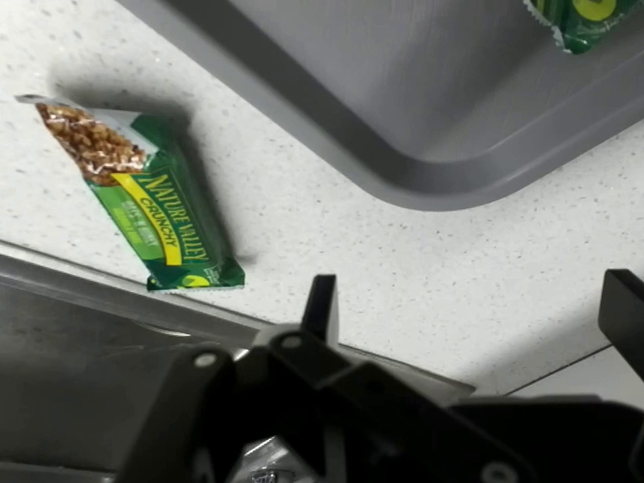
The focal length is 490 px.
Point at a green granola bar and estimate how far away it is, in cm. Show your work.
Pixel: (168, 212)
Edge pixels: (104, 208), (184, 152)
Span in the image = √((184 − 104)² + (208 − 152)²) = 98 px
True span ≈ 4.6 cm
Distance = focal length × true span / span in the image = 490 × 4.6 / 98 = 23.0 cm
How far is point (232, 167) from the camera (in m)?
0.24
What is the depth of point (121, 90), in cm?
20.4
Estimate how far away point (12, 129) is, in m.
0.21
